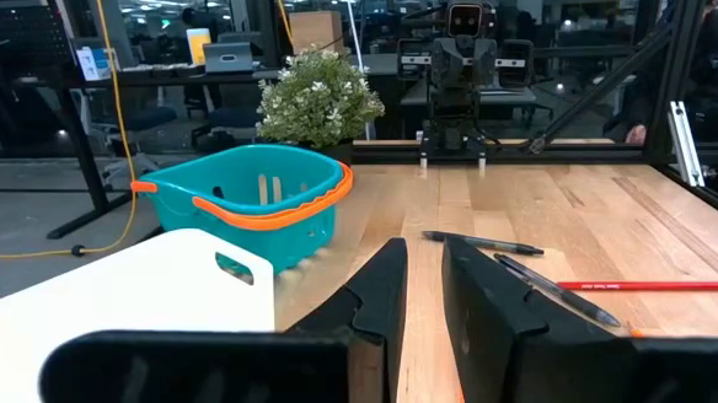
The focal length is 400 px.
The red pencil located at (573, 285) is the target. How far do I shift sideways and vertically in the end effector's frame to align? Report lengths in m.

0.168 meters right, then 0.166 meters down

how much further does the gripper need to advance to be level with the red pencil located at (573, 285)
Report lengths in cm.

23.3 centimeters

